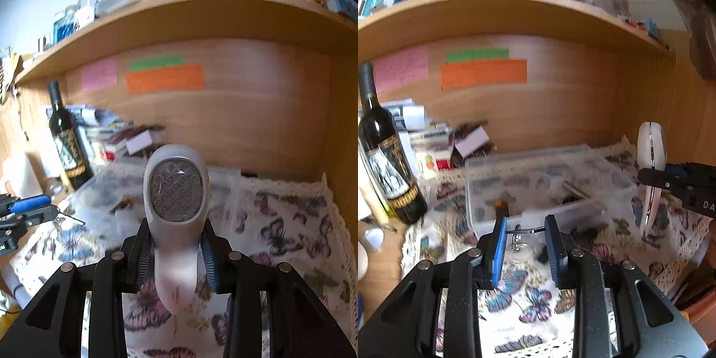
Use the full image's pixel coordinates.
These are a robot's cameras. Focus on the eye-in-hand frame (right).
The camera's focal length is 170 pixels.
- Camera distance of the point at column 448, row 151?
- It's roughly 0.29 m from the lens.
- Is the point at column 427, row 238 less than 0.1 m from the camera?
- no
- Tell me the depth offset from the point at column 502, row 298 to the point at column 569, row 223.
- Roughly 0.07 m.
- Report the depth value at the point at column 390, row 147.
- The depth is 0.17 m.
